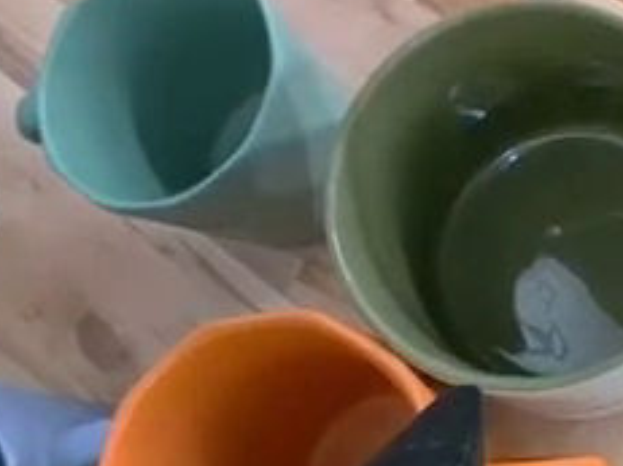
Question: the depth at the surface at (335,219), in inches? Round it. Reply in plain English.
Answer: The camera sees the surface at (335,219) at a depth of 8 in.

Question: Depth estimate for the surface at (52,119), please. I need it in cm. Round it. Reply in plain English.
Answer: From where the picture was taken, the surface at (52,119) is about 31 cm away.

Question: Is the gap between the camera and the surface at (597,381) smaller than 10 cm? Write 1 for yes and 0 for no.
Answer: 0

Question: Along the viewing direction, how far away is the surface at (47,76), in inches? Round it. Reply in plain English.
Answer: Seen from the camera, the surface at (47,76) lies at a depth of 12 in.

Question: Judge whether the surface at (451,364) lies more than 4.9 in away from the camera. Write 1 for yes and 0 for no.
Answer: 1

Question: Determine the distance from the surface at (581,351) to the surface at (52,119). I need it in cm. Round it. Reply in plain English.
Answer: The estimated distance from the surface at (52,119) to the surface at (581,351) is 19 cm.

